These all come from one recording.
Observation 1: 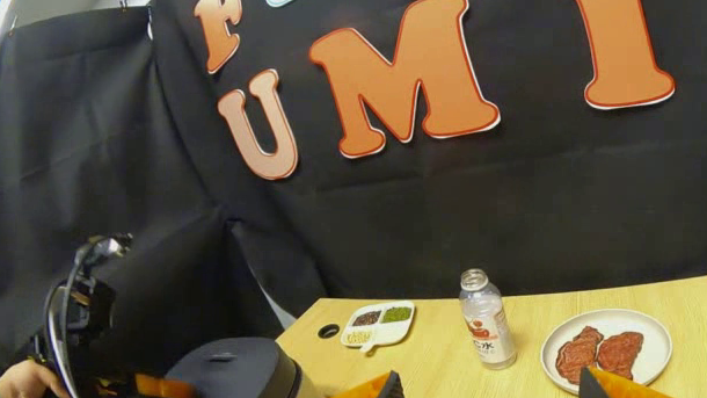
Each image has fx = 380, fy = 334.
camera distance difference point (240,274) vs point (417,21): 62 cm
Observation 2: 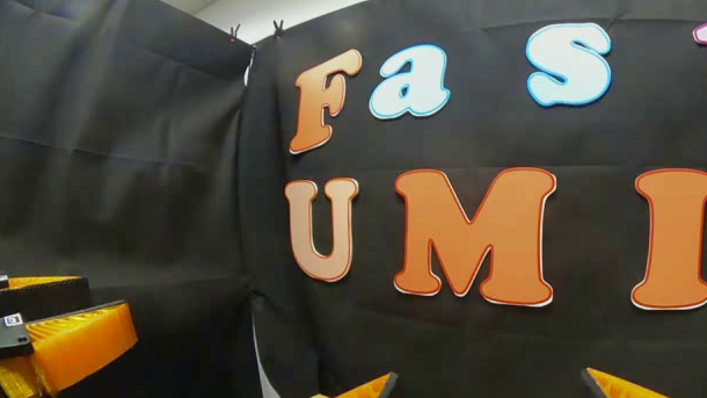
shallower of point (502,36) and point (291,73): point (502,36)
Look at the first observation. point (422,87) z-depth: 69 cm
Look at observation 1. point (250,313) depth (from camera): 127 cm
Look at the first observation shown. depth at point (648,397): 8 cm
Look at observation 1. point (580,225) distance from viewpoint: 61 cm
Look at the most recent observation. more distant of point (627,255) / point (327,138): point (327,138)
